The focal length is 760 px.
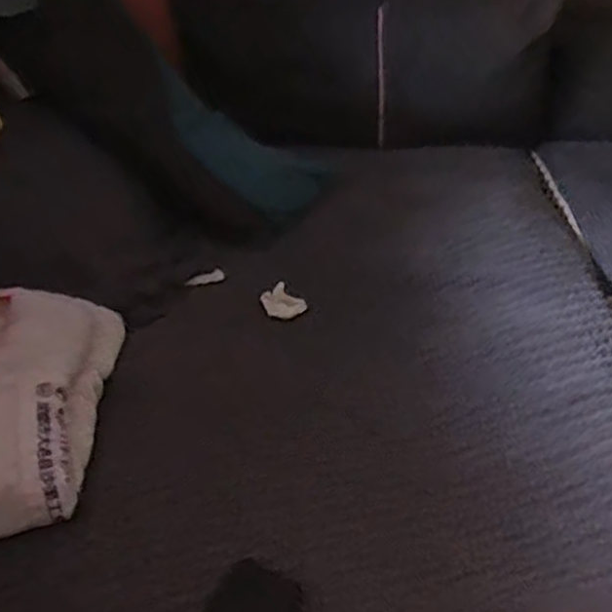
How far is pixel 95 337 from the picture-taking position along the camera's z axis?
1.013m

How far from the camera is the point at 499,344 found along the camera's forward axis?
1087mm

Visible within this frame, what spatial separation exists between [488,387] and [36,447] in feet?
1.875

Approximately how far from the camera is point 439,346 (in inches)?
41.98

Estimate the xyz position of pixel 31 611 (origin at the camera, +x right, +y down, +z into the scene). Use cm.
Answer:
(-28.5, 31.7, 76.3)

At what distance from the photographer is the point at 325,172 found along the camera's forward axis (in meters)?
1.572

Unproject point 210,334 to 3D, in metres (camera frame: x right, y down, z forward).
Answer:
(-0.136, 0.042, 1.089)

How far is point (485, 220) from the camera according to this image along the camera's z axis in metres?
1.432

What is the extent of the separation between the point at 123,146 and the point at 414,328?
0.573 meters

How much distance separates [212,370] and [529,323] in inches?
18.96

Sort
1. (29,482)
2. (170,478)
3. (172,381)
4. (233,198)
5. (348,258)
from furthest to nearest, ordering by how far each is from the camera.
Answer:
(233,198), (348,258), (172,381), (170,478), (29,482)

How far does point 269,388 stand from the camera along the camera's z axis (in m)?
1.017

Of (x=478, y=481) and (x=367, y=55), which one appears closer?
(x=478, y=481)

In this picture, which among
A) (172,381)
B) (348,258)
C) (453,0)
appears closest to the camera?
(172,381)

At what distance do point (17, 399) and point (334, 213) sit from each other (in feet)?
2.221

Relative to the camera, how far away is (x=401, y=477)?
2.856ft

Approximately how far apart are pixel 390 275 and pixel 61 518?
0.624 metres

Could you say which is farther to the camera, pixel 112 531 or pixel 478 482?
pixel 478 482

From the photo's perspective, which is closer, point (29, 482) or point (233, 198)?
point (29, 482)

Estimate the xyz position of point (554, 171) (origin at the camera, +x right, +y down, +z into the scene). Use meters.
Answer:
(0.573, -0.308, 1.780)

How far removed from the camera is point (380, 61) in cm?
165.1

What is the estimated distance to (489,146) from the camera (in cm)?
181.3

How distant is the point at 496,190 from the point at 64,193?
85.5 centimetres
